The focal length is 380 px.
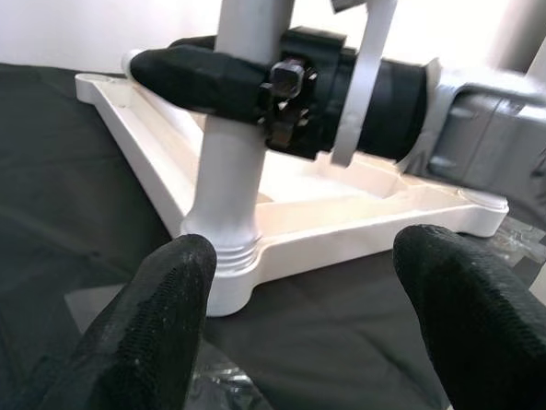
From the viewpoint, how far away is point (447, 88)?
0.152 metres

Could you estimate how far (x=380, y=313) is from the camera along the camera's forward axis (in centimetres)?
28.4

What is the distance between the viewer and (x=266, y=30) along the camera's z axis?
0.584 ft

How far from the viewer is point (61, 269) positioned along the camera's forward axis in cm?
25.4

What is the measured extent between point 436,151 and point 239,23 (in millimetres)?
110

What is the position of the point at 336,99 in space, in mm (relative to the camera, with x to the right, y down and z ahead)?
(29, -47, 168)

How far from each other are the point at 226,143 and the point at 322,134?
0.057 metres

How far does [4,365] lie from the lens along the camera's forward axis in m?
0.190

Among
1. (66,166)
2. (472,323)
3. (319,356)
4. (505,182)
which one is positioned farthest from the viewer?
(66,166)

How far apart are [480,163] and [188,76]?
13.8 centimetres

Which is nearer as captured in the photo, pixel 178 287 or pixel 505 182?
pixel 178 287

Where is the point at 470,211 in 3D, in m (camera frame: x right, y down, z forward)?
(0.232, 0.008, 0.437)

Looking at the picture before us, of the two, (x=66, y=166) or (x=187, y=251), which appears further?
(x=66, y=166)

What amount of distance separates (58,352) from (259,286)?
5.25 inches

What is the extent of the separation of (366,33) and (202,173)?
4.84 inches

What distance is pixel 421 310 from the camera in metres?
0.087

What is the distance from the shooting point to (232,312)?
25.3 centimetres

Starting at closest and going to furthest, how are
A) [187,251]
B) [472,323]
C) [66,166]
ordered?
1. [472,323]
2. [187,251]
3. [66,166]

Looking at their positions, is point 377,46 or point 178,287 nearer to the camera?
point 178,287

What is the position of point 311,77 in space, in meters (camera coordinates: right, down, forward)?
(0.018, -0.058, 0.169)

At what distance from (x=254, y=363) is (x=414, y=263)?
16.0cm

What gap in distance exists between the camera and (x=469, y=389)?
69mm

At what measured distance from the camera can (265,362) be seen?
0.225 meters
